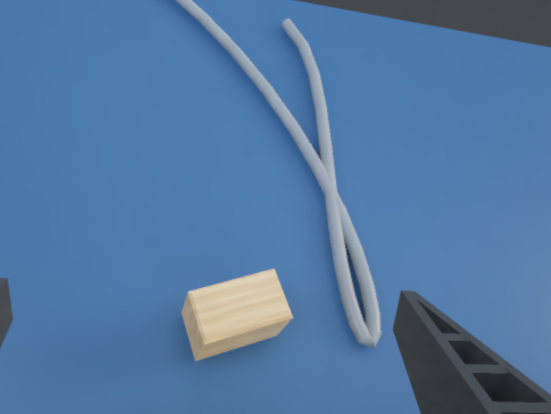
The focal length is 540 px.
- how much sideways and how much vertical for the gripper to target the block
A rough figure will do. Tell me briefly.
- Shift 6 millimetres to the right and 53 millimetres down.
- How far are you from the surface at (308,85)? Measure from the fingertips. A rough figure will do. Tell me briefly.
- 193 millimetres from the fingertips.
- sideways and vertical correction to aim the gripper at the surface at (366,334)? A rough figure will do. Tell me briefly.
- 57 millimetres to the right and 76 millimetres down should do it.
